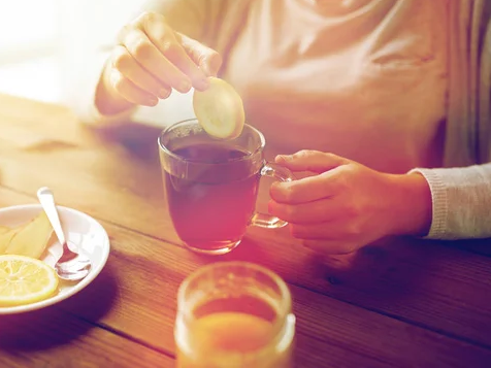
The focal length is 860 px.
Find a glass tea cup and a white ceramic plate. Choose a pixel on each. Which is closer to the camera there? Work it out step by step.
Glass tea cup: at (215, 185), depth ≈ 65.4 cm
White ceramic plate: at (10, 219), depth ≈ 72.0 cm
Depths: 65.4 < 72.0
Closer: glass tea cup
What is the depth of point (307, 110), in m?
0.901
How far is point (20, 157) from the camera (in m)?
0.852
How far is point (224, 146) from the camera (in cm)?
70.1
